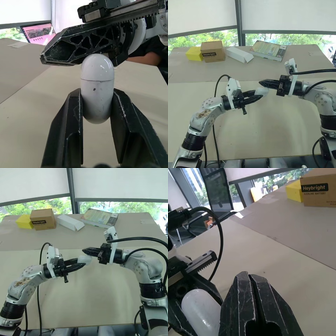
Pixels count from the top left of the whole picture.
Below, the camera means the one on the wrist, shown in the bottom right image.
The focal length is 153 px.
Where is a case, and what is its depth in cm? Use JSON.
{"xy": [201, 314], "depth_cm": 8.6}
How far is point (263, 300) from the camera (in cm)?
6.6
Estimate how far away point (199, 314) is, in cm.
8.7
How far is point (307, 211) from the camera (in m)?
0.46
